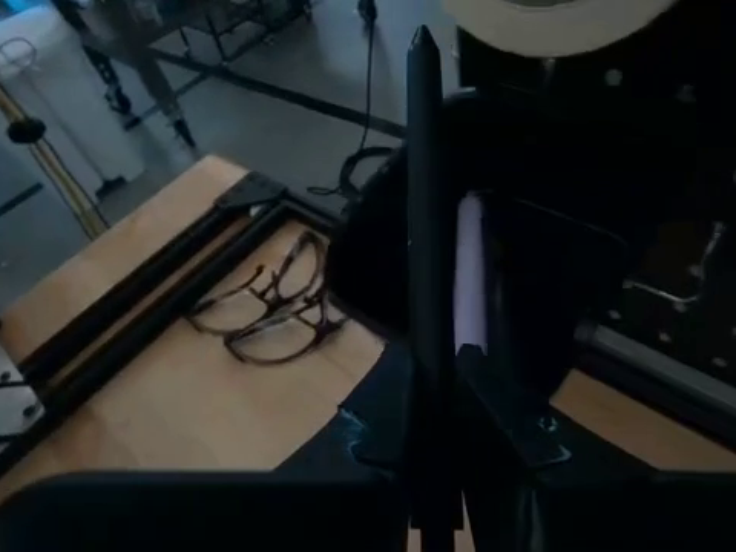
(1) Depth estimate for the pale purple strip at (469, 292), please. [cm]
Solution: 17.2
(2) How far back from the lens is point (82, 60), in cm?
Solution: 183.0
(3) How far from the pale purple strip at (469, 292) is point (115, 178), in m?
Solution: 2.250
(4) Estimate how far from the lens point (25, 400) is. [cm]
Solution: 43.1
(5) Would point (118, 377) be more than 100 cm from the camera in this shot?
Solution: Nope.
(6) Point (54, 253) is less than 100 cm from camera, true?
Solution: Nope.
